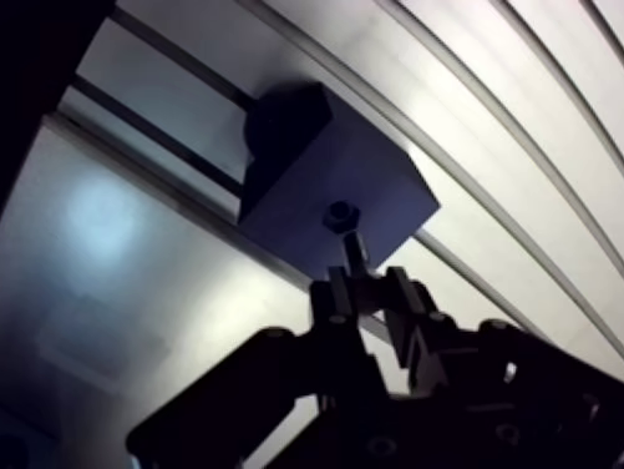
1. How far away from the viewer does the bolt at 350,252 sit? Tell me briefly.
Estimated at 0.200 m.
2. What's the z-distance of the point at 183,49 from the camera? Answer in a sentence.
It's about 0.255 m away.
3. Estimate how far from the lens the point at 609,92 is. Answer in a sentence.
The depth is 0.280 m.
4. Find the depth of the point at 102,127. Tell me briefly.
About 0.277 m.
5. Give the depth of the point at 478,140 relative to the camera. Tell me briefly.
Depth: 0.296 m.
